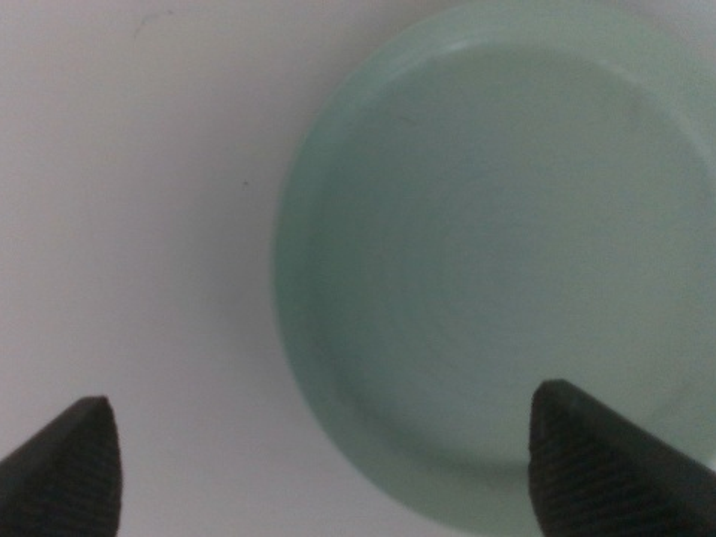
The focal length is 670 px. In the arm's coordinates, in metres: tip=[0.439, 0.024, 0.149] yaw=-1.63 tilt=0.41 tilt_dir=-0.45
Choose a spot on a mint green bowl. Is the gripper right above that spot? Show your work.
Mint green bowl: pixel (531, 218)
Where the gripper would land: (265, 363)
Gap right in the picture: about 0.097 m
Gap up in the picture: about 0.049 m
Picture right, in the arm's axes = (cos(yaw), sin(yaw)) = (cos(-1.63), sin(-1.63)) = (-0.059, -0.998)
Picture up, in the arm's axes = (-sin(yaw), cos(yaw)) = (0.998, -0.059)
Move = gap right * picture right + gap up * picture up = 0.097 * (-0.059, -0.998) + 0.049 * (0.998, -0.059) = (0.043, -0.100) m
New position = tip + move = (0.439, 0.024) + (0.043, -0.100) = (0.482, -0.076) m
Distance to move = sqrt(0.043^2 + (-0.100)^2) = 0.109 m
Lined up (within 0.02 m)? 0.109 >= 0.02, so no
